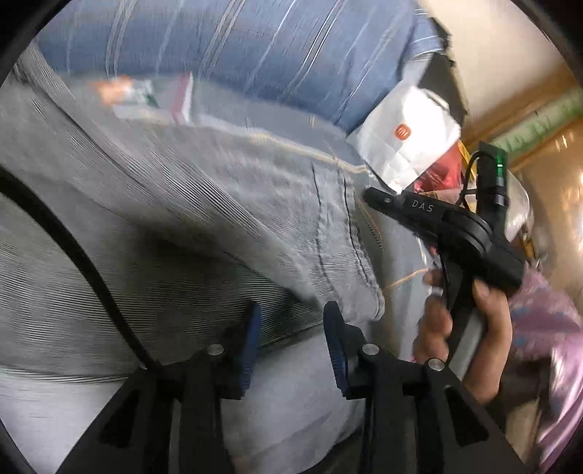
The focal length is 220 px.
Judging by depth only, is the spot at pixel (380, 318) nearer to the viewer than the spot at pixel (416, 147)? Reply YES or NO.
YES
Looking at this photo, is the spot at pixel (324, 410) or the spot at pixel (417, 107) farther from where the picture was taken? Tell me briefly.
The spot at pixel (417, 107) sits farther back.
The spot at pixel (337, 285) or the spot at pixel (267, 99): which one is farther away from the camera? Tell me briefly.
I'd go with the spot at pixel (267, 99).
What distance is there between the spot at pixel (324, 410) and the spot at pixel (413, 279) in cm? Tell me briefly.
Somewhere around 28.1 centimetres.
